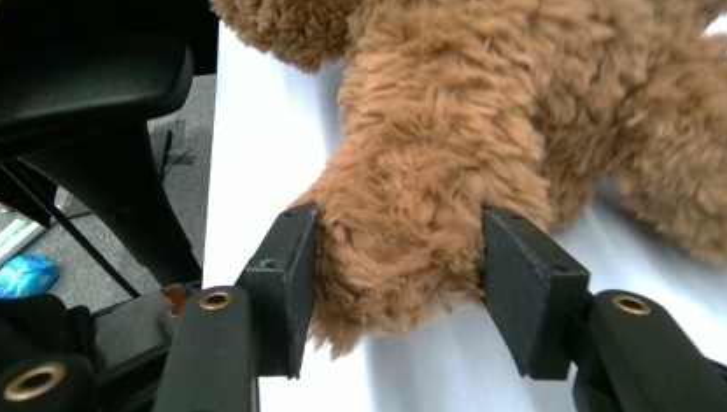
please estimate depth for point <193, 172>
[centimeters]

123.9 centimeters.

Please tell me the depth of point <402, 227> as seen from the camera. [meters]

Close to 0.093 meters.

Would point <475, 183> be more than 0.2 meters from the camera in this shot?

No.

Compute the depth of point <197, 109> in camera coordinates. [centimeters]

I'd say 142.9 centimeters.

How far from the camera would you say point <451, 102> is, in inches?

It's about 4.7 inches away.

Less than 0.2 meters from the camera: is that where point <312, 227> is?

Yes.

